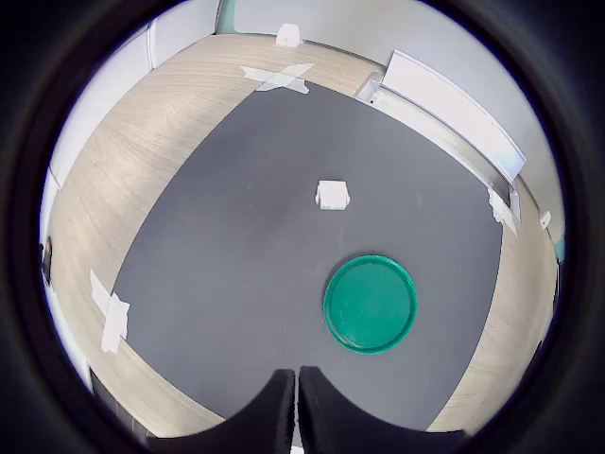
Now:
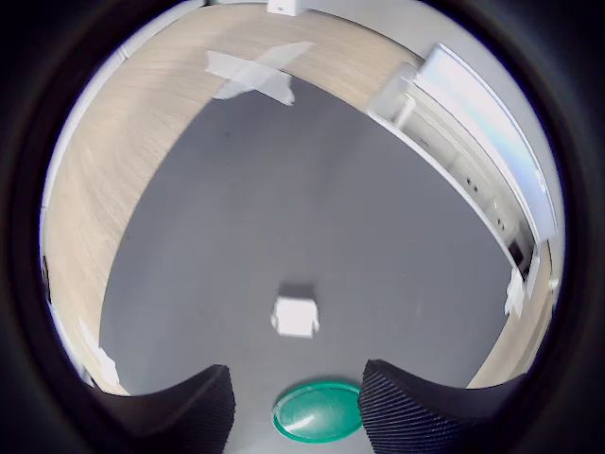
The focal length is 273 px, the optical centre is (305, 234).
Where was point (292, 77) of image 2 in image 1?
[306, 81]
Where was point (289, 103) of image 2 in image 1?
[306, 92]
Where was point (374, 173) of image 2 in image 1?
[365, 124]
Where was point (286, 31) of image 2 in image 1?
[294, 57]
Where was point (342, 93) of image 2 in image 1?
[337, 89]
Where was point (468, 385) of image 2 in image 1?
[497, 293]
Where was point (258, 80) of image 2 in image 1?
[284, 82]
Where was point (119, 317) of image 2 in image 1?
[159, 236]
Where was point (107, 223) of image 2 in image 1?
[163, 163]
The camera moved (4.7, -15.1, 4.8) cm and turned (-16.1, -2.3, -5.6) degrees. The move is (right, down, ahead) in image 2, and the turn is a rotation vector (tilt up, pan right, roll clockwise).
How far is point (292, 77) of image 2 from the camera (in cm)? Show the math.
Same point in image 1: (306, 81)
Lens distortion: too large to triangulate
Depth by eye ≈ 19.1 cm
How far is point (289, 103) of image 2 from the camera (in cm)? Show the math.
Same point in image 1: (306, 92)
Lens distortion: too large to triangulate
Depth by eye ≈ 18.9 cm
